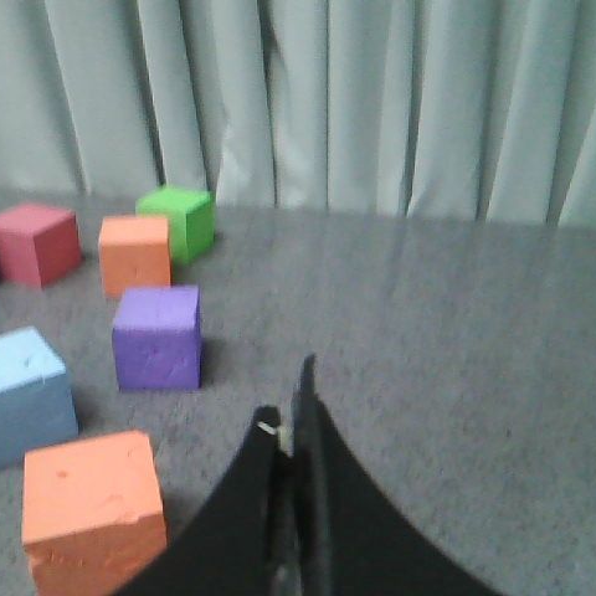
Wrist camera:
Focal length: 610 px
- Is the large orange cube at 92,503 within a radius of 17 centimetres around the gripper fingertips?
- Nope
